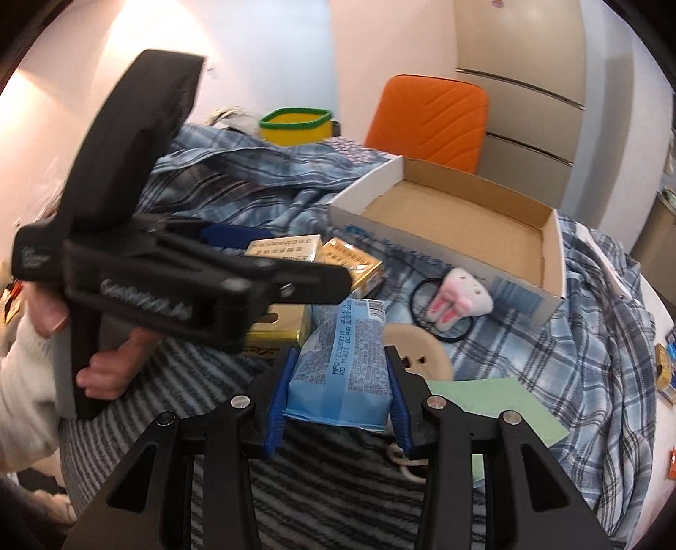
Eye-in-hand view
Prompt: In the real world, how wide is the blue tissue packet? Roughly is fine. Write numbers in words.
Response: four centimetres

Prompt: I need to know which is nearer the camera, the blue tissue packet or the small pink-and-white plush.
Response: the blue tissue packet

Prompt: Could you work out the distance between the small pink-and-white plush near (461, 296) and the blue tissue packet near (339, 384)? Roughly is fine. Write numbers in words.
Response: thirteen centimetres

